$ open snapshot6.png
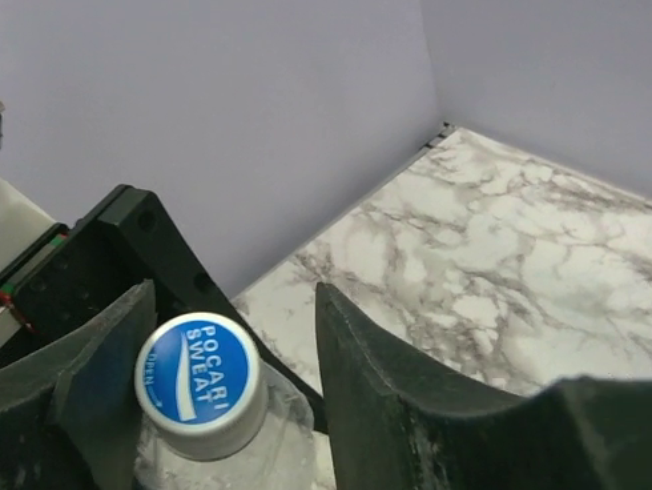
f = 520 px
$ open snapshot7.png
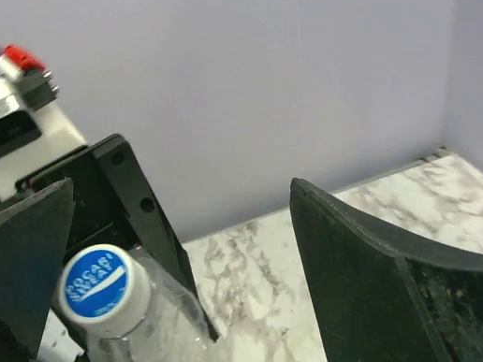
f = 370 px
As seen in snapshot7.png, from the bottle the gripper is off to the right.
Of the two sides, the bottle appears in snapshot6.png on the left.
